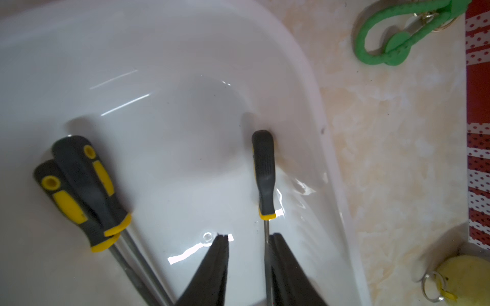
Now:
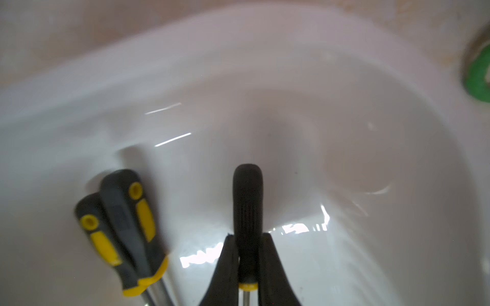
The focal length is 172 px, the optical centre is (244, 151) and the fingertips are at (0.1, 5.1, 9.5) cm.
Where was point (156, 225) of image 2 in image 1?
[115, 186]
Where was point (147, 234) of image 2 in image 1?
[107, 188]
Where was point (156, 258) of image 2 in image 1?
[119, 213]
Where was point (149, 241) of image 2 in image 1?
[109, 195]
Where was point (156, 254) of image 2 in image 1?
[118, 209]
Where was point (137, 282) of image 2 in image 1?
[103, 235]
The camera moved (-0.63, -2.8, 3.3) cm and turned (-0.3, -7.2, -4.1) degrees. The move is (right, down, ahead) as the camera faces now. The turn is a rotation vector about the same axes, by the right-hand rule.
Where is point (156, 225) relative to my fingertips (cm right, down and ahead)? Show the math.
Same point in image 1: (115, 186)
Lens distortion: small
Corrected for the turn = (115, 186) rotated by (0.3, 7.2, 4.1) degrees = (144, 174)
Shift in y = 174 - 225 = -51 px
Pixels from centre = 174 - 151 = 23 px
Depth = (focal length * move down - pixels from centre * move ahead) / shift = (172 * (-2.8) - 23 * 3.3) / (-51) = (-481.6 - 75.9) / (-51) = -557.5 / (-51) = 10.9 cm
Right of the camera: about -5.6 cm
Down from the camera: about 4.4 cm
Offset = (right, down, depth) - fingertips = (-5.6, 4.4, 10.9) - (0.1, 5.1, 9.5) = (-5.7, -0.7, 1.4) cm
Would closing now pinch that exact spot? no
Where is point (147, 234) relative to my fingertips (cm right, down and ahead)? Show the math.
Same point in image 1: (107, 188)
Lens distortion: small
Corrected for the turn = (107, 188) rotated by (0.3, 7.2, 4.1) degrees = (137, 176)
Shift in y = 176 - 234 = -58 px
Pixels from centre = 176 - 151 = 25 px
Depth = (focal length * move down - pixels from centre * move ahead) / shift = (172 * (-2.8) - 25 * 3.3) / (-58) = (-481.6 - 82.5) / (-58) = -564.1 / (-58) = 9.7 cm
Right of the camera: about -5.5 cm
Down from the camera: about 4.4 cm
Offset = (right, down, depth) - fingertips = (-5.5, 4.4, 9.7) - (0.1, 5.1, 9.5) = (-5.6, -0.7, 0.2) cm
Would closing now pinch that exact spot? no
